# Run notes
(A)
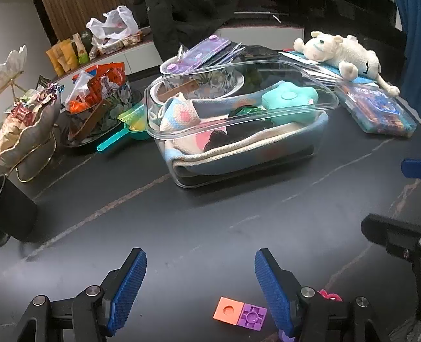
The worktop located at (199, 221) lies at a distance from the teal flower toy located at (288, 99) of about 186mm.
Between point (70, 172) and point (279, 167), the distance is 360mm.
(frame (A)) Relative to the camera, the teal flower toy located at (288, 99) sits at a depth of 228mm.
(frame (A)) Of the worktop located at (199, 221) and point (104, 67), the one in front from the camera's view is the worktop located at (199, 221).
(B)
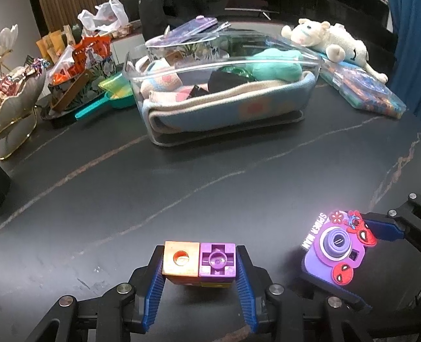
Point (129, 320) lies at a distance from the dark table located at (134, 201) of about 139mm.
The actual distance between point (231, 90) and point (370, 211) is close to 200mm.
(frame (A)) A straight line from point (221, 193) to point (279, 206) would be 73mm long.
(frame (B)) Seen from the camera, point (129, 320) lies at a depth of 54mm.
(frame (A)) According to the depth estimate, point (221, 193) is 244mm from the camera.
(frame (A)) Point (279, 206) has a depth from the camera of 225mm.
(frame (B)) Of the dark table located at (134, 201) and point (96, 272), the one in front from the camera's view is point (96, 272).
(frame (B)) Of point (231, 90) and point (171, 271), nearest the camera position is point (171, 271).
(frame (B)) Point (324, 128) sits 250mm from the camera.
